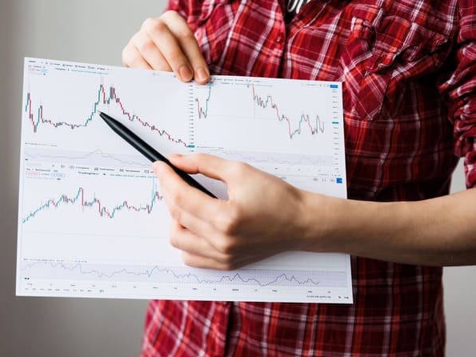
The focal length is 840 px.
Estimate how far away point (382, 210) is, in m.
0.72
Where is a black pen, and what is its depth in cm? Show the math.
Location: (149, 150)
Edges: (99, 112), (216, 198)
Apparent size = sqrt((216 - 99)^2 + (198 - 112)^2) = 145 px
Real size: about 12.7 cm
Depth = focal length * real size / apparent size = 840 * 12.7 / 145 = 73.6 cm
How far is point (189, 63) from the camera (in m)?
0.77
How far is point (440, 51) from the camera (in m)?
0.77
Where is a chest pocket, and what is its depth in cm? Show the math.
Location: (386, 60)
Edges: (352, 114), (412, 22)
Apparent size = sqrt((412 - 352)^2 + (114 - 22)^2) = 110 px
Real size: about 10.2 cm
Depth = focal length * real size / apparent size = 840 * 10.2 / 110 = 77.9 cm
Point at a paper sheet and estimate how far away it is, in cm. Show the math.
Location: (124, 195)
Edges: (21, 183), (345, 176)
Apparent size = sqrt((345 - 21)^2 + (183 - 176)^2) = 324 px
Real size: about 28.7 cm
Depth = focal length * real size / apparent size = 840 * 28.7 / 324 = 74.4 cm
